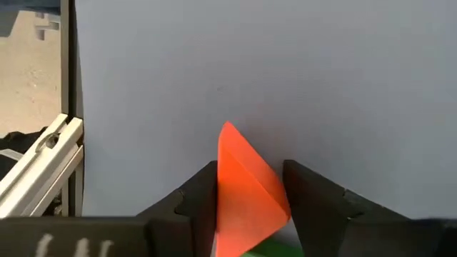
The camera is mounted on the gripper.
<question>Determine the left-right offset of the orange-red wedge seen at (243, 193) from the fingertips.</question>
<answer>left 0.5 cm</answer>
